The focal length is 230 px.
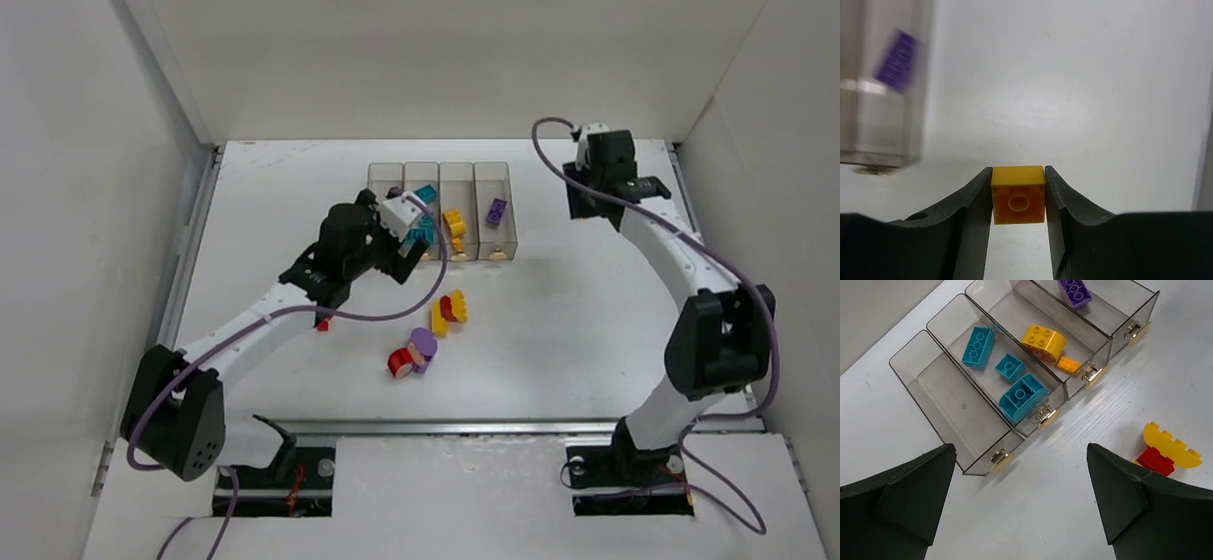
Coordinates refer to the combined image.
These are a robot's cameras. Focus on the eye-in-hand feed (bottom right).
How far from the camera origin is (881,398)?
0.408 metres

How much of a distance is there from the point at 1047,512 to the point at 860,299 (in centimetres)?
45.4

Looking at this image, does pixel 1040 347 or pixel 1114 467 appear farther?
pixel 1040 347

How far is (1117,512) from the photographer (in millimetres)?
98

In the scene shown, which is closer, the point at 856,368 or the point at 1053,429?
the point at 1053,429

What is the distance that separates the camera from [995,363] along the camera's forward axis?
1.209ft

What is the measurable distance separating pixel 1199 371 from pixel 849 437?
56.1cm

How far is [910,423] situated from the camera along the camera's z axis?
0.380 metres

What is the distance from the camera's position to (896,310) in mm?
430

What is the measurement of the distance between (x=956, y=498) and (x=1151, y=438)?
0.267 metres

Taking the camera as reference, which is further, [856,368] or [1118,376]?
[856,368]

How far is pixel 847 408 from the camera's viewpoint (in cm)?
42.1

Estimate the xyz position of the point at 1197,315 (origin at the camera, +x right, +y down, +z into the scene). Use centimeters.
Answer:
(23.5, -14.9, 31.3)

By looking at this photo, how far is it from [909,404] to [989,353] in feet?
0.539

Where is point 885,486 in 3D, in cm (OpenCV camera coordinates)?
(-5.0, 2.2, 7.9)

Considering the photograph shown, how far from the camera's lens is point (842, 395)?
1.415ft

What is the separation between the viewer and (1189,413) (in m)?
0.284
